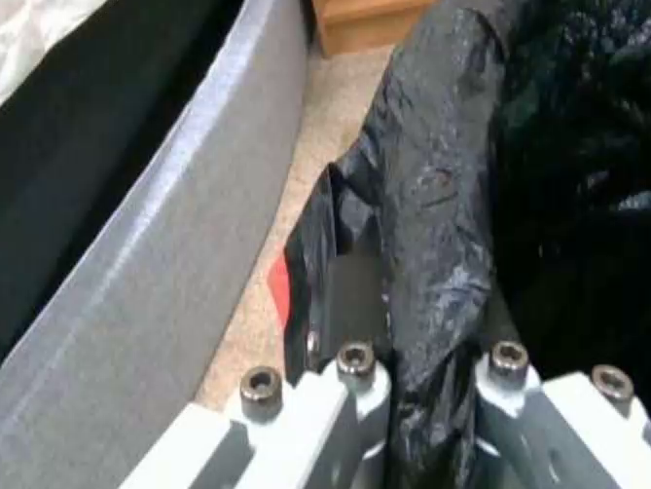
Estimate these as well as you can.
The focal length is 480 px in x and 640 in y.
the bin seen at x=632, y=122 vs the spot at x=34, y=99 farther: spot at x=34, y=99
